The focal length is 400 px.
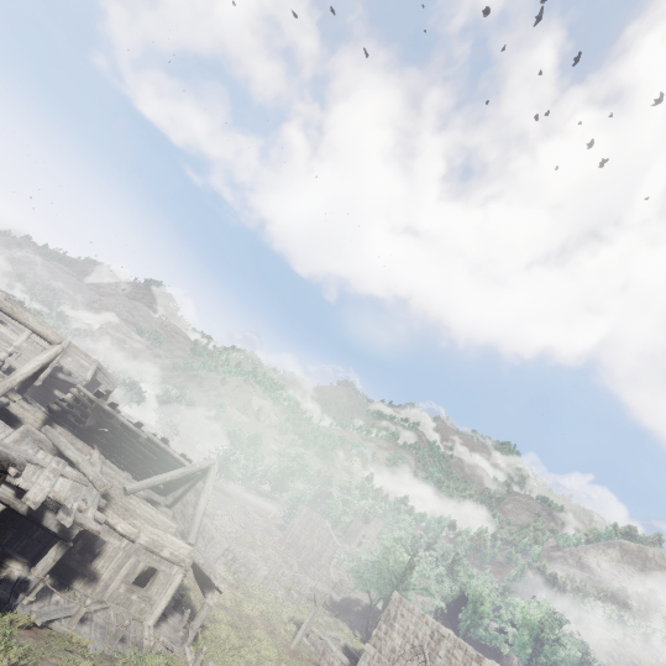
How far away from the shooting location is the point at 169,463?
2165cm

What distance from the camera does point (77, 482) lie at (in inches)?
564

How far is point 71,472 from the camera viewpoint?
14489 mm

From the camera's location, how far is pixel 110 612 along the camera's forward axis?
14685mm

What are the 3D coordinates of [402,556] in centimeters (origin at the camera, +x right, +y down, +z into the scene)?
(648, 2074, 3472)

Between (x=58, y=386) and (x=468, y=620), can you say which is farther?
(x=468, y=620)

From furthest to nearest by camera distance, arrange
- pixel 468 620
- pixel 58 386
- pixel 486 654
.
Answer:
pixel 486 654 > pixel 468 620 > pixel 58 386

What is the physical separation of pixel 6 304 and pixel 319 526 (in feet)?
151

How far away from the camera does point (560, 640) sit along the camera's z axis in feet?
125

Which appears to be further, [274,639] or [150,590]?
[274,639]

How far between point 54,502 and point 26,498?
116cm

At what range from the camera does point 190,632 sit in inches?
639

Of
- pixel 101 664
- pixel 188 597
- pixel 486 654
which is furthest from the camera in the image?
pixel 486 654

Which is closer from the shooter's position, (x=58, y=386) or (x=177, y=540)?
(x=177, y=540)

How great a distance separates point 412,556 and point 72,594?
28535 millimetres

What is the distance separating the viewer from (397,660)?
19.3 metres

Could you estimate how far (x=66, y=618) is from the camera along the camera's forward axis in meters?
12.7

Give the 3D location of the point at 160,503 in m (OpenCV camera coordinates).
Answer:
(-8.67, 8.78, 20.06)

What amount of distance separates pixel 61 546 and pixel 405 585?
30489 millimetres

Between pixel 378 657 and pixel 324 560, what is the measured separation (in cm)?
3086

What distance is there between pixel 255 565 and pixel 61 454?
2231cm

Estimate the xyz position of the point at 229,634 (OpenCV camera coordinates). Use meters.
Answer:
(-5.32, 15.80, 19.93)

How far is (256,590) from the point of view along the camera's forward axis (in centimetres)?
2775
